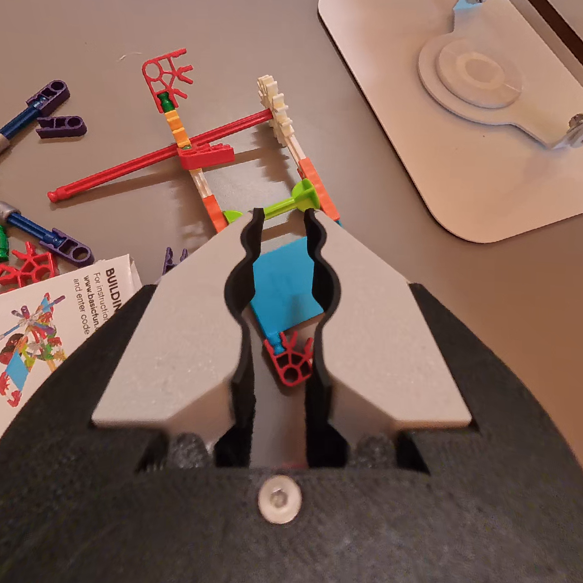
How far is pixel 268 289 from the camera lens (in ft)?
0.583

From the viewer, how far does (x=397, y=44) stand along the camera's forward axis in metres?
0.246

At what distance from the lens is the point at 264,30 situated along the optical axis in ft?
0.774

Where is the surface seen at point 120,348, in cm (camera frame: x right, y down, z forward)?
(-3.5, 1.1, 7.7)

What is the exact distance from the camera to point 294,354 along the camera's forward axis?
0.170 m

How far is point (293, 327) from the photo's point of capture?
18.0 cm

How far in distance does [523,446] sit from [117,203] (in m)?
0.191

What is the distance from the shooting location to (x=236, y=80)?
21.9 centimetres

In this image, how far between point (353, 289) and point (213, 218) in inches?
4.09

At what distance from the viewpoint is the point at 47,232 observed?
169 millimetres

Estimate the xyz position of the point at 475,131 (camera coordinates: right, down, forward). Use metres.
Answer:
(0.121, -0.107, 0.230)

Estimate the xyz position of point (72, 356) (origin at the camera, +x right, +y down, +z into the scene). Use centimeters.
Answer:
(-4.4, 1.2, 7.5)

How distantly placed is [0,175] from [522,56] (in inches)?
13.95

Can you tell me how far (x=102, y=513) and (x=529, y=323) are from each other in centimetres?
21.1

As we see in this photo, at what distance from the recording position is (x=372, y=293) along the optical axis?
0.302ft

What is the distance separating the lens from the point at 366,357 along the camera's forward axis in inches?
3.03
